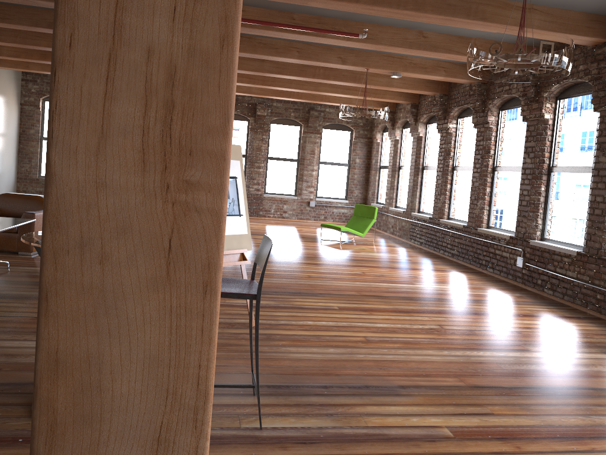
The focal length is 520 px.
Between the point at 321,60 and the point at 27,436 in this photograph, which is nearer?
the point at 27,436

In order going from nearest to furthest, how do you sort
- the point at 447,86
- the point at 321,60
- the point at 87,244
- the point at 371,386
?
the point at 87,244 → the point at 371,386 → the point at 321,60 → the point at 447,86

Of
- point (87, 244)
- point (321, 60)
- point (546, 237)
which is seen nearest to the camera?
point (87, 244)

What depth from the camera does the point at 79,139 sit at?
839 mm

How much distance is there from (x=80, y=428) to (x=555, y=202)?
7.39 metres

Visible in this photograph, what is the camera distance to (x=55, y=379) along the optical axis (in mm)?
859

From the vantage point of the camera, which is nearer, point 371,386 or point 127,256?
point 127,256

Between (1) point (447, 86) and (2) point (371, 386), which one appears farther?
(1) point (447, 86)

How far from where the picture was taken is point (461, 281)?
24.9 feet

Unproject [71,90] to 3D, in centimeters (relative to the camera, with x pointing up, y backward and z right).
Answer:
(18, -83, -37)

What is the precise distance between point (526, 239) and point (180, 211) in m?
7.48

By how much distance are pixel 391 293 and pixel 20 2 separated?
18.6 feet

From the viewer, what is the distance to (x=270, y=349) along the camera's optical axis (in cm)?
401

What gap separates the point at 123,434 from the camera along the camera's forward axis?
34.8 inches

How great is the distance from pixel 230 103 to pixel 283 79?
414 inches

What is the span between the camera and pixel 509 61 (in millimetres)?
3946

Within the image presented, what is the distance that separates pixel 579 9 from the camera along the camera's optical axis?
574 cm

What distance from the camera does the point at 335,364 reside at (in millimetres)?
3797

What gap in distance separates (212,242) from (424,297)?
18.7ft

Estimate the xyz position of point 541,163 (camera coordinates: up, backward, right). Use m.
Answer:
(0.55, -7.36, 3.35)

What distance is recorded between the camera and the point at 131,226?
86 cm

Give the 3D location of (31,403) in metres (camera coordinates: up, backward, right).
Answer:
(-1.08, -2.83, -1.47)

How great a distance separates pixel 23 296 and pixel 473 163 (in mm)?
7535
